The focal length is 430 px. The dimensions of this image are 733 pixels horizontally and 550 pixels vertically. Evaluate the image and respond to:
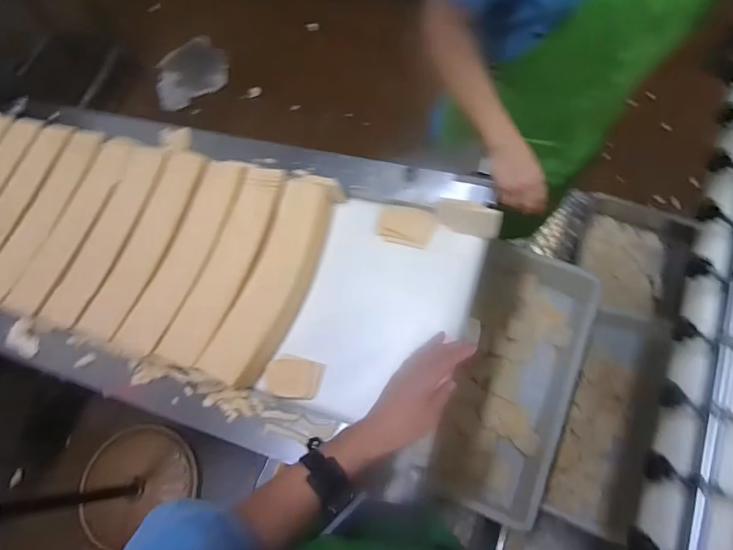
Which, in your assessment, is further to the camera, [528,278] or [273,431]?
[528,278]

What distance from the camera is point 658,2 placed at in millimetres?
569

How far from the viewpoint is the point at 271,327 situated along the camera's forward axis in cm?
68.1

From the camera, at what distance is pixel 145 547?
33.5cm

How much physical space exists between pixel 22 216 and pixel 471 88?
0.897 m

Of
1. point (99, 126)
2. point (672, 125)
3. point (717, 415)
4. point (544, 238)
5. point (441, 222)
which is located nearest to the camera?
point (717, 415)

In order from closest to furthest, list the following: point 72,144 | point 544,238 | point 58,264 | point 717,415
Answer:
1. point 717,415
2. point 58,264
3. point 72,144
4. point 544,238

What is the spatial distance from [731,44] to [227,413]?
1176 mm

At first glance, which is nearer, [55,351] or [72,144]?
[55,351]

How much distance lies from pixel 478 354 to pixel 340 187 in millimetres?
674

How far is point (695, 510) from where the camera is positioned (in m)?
0.504

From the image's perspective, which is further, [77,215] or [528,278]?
[528,278]

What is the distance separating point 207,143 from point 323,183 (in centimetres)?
30.1

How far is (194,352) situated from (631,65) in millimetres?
818

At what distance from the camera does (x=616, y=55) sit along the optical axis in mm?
626

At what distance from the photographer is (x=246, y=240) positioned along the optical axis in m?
0.733

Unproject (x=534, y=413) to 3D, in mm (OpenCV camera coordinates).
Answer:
(453, 374, 1142)

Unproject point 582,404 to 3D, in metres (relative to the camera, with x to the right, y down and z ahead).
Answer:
(0.719, 0.431, 1.400)

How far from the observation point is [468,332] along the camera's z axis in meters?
0.829

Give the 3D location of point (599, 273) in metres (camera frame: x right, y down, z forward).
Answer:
(0.907, -0.004, 1.643)

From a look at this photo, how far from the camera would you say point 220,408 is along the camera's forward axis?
2.253ft

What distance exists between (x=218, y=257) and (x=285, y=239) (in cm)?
12.0

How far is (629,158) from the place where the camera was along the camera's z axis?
196.7 cm
